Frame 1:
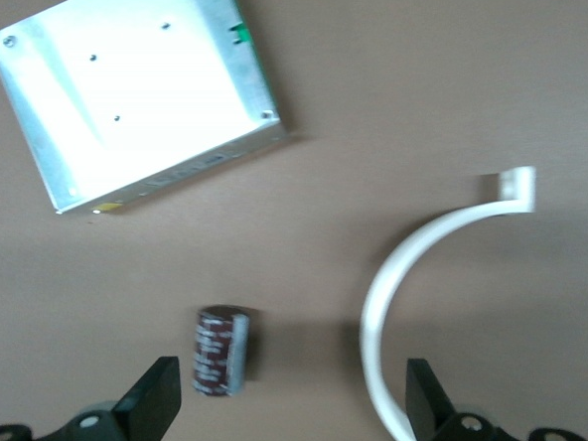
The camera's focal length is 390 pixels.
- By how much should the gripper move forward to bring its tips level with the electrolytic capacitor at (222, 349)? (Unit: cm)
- 5.1 cm.
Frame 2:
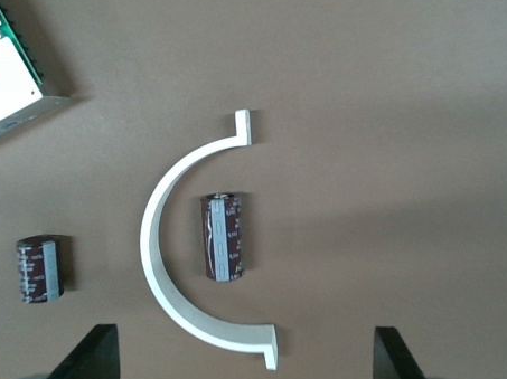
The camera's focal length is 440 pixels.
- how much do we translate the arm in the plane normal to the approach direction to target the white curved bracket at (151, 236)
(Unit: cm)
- Left 8.1 cm, then up 1.0 cm.
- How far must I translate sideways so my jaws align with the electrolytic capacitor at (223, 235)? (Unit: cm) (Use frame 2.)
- Left 2.6 cm.
